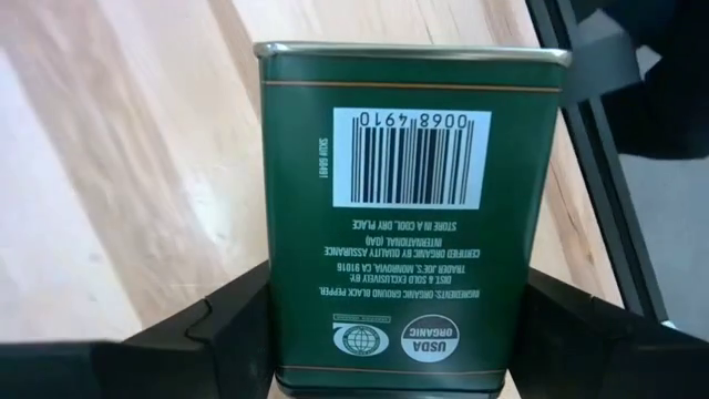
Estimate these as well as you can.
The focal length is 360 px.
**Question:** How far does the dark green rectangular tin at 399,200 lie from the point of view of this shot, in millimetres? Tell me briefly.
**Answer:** 69 millimeters.

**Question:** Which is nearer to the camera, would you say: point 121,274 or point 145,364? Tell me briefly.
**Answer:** Looks like point 145,364.

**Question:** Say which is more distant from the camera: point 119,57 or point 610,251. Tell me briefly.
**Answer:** Point 610,251.

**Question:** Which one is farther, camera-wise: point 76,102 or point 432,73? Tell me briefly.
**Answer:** point 76,102

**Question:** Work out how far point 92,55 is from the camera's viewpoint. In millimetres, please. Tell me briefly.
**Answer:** Its depth is about 158 millimeters.

